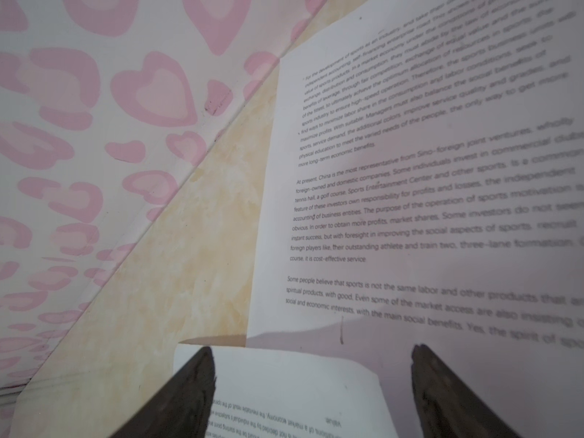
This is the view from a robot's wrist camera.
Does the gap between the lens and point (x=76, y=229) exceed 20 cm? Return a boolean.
true
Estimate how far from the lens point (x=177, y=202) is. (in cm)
29.9 cm
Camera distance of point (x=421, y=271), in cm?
11.0 cm
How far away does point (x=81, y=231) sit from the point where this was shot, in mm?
361 mm
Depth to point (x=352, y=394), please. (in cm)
11.9 cm
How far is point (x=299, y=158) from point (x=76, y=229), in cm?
34.8 cm
